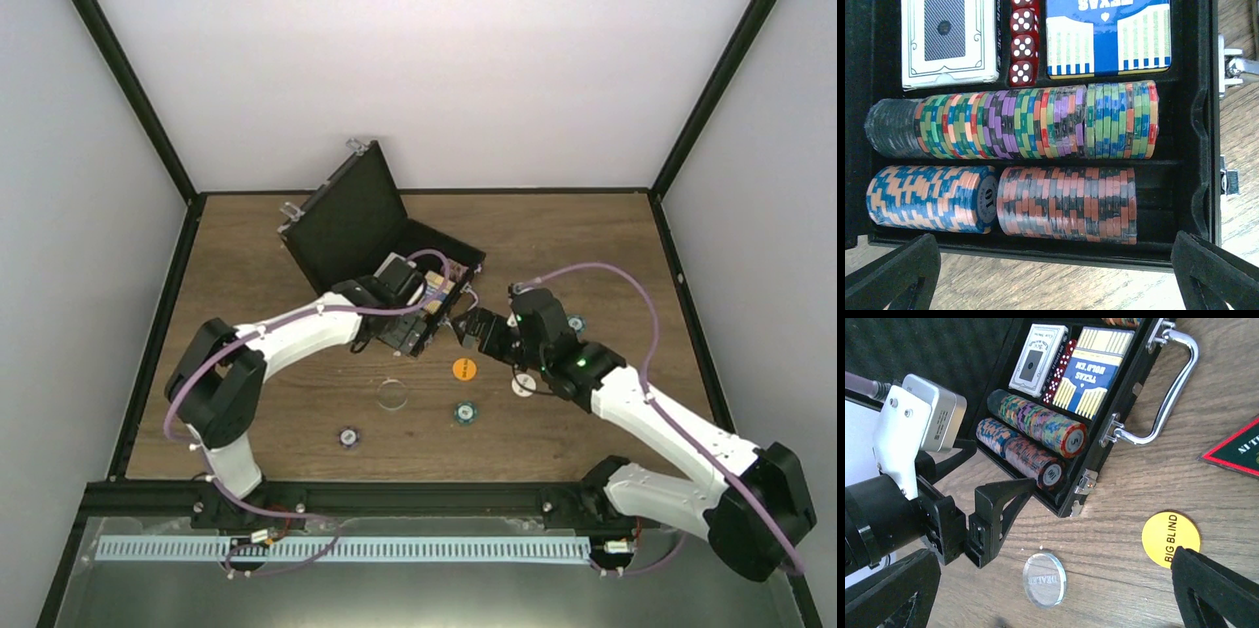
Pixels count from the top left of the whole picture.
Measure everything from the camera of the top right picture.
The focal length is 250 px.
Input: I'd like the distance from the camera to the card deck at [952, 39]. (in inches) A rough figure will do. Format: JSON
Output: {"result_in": 6}
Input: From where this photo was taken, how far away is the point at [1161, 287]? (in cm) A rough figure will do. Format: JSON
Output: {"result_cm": 15}
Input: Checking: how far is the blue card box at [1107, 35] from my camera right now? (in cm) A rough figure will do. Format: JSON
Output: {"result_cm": 14}
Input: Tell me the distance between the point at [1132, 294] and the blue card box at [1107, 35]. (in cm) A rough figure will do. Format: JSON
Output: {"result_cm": 15}
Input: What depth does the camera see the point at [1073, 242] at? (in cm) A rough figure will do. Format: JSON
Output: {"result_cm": 14}
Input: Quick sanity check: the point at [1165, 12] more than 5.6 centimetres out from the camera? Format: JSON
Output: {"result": true}
